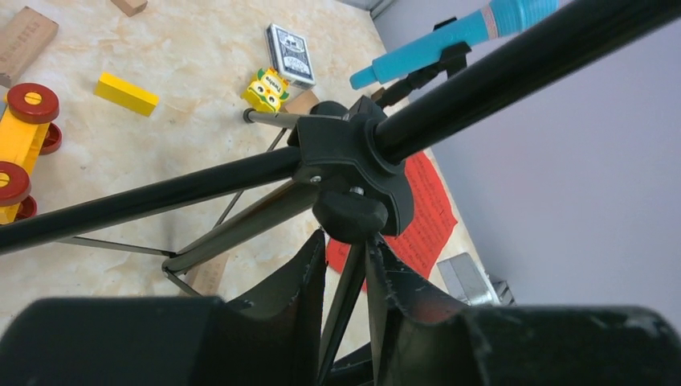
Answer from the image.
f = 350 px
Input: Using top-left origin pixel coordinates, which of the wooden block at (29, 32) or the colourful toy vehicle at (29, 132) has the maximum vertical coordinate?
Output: the colourful toy vehicle
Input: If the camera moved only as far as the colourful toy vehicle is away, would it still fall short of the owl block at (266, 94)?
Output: yes
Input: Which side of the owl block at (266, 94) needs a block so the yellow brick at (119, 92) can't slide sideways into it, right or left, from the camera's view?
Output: left
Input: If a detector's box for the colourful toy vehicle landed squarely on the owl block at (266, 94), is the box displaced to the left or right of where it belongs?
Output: right
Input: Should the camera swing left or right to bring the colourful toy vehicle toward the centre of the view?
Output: left
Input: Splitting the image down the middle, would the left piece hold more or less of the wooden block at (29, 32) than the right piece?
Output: more
